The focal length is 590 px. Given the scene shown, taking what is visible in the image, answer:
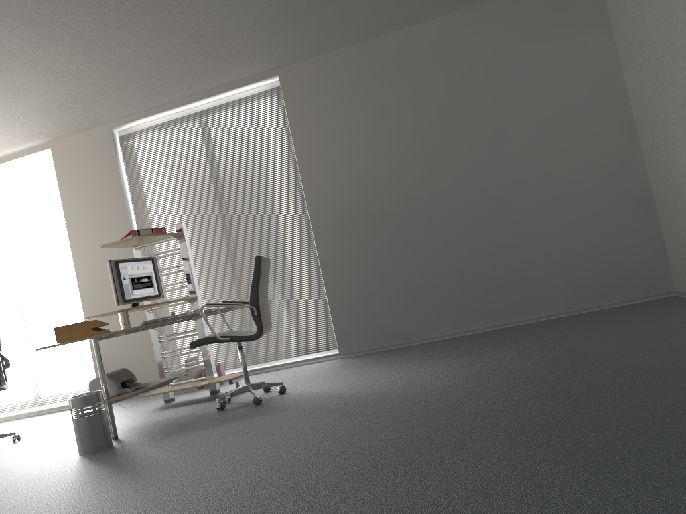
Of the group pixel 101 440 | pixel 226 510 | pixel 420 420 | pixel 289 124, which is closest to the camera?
pixel 226 510

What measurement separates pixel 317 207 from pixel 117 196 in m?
2.29

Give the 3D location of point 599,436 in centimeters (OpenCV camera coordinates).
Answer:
(89, 62, 206)

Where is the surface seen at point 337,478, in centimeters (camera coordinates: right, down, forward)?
(-2, 83, 222)

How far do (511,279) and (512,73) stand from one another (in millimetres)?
1902

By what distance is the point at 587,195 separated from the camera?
5.32 m

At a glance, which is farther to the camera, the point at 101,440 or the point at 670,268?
the point at 670,268

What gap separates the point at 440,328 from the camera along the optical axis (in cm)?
565

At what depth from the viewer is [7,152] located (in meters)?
6.75

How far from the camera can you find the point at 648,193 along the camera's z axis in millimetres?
5200

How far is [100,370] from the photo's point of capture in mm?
4122

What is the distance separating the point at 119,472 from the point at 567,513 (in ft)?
7.86

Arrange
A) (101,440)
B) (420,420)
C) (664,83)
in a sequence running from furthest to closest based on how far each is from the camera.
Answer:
(664,83) > (101,440) > (420,420)

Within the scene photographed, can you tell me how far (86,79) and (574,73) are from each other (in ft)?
14.4

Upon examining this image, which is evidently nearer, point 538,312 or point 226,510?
point 226,510

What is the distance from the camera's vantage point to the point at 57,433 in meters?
5.02

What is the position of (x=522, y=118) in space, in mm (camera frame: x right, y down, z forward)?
(1651, -1276, 5454)

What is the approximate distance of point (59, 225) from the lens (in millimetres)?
6759

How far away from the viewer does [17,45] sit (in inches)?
176

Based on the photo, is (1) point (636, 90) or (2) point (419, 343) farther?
(2) point (419, 343)

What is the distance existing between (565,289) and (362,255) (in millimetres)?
1903

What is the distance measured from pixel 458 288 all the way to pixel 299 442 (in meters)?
3.06

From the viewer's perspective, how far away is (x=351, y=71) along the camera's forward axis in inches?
230
